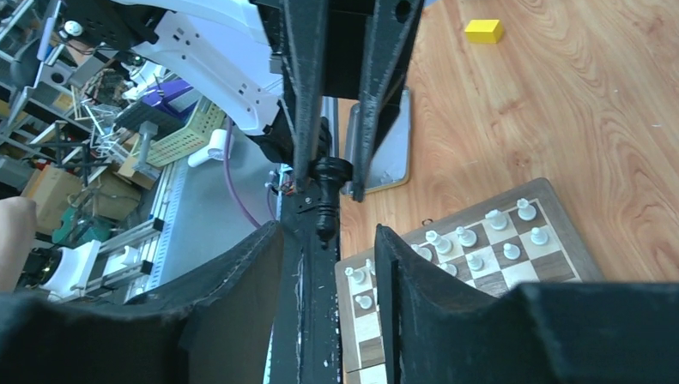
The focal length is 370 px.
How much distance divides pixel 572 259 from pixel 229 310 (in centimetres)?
37.0

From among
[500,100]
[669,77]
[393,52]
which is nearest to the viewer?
[393,52]

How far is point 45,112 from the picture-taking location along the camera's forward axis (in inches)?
137.77

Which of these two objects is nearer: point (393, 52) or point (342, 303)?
point (393, 52)

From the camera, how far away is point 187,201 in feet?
2.956

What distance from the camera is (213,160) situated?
91.7 centimetres

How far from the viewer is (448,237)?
0.441 m

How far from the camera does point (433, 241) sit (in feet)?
1.363

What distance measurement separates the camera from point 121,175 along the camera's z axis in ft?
9.886

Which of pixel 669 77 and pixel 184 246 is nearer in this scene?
pixel 669 77

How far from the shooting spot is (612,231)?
0.367 m

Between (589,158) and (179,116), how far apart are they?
958 millimetres

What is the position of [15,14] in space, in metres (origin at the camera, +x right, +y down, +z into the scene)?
(-2.706, -1.487, 3.045)

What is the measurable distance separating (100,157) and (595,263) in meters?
3.522

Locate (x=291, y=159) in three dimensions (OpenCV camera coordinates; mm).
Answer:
(-79, -55, 609)

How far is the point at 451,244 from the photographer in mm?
430

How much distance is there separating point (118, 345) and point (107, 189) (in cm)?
335.6

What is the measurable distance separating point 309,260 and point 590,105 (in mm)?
435

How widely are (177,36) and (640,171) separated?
0.538 m

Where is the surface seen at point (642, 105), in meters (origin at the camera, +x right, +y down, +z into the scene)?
(0.339, -0.098, 0.404)

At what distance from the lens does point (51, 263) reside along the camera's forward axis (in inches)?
36.62

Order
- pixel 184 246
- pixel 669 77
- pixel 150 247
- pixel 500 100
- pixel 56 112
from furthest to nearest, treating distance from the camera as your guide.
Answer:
1. pixel 56 112
2. pixel 150 247
3. pixel 184 246
4. pixel 500 100
5. pixel 669 77

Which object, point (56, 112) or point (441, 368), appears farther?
point (56, 112)
